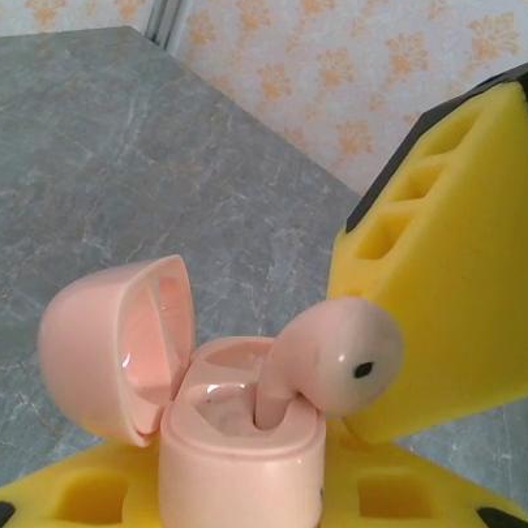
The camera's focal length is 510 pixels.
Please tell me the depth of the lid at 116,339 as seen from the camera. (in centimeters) 5.5 cm
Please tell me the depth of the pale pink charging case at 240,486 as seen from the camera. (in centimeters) 5.3 cm
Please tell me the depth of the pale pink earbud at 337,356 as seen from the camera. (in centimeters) 6.4 cm
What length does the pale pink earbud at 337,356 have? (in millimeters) 21 mm
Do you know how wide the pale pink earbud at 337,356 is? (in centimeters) 1.4 cm
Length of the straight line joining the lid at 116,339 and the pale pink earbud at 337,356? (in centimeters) 2.7 cm
